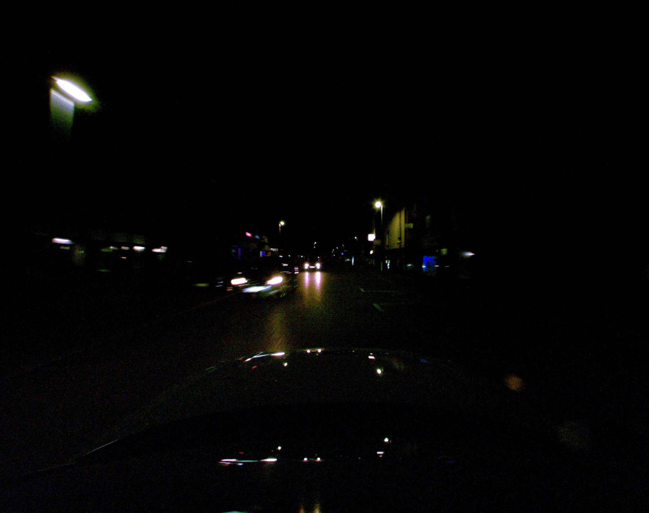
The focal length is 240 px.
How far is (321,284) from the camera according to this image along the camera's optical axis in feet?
45.5

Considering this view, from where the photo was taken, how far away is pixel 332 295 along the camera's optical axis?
9867 mm

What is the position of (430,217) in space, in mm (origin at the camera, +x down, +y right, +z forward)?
(-2375, 6525, 15659)

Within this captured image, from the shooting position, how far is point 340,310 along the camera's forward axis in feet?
23.1

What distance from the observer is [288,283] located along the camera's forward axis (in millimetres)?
9973

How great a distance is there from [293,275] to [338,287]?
288 centimetres

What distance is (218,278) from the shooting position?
10.2 m

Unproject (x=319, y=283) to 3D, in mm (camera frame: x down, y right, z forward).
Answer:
(1697, -607, 14794)

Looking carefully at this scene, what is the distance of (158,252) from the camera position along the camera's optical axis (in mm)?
20977

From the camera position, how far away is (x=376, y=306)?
24.7 ft

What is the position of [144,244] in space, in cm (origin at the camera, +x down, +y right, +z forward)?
(-70, -1236, 1625)

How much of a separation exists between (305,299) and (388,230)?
18398mm

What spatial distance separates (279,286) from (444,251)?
940cm

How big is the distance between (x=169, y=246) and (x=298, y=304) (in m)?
15.3

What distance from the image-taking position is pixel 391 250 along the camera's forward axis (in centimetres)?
2394

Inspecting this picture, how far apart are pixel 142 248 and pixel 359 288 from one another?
14840 mm

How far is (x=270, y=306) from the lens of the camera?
25.8 feet

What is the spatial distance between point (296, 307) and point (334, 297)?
2015mm
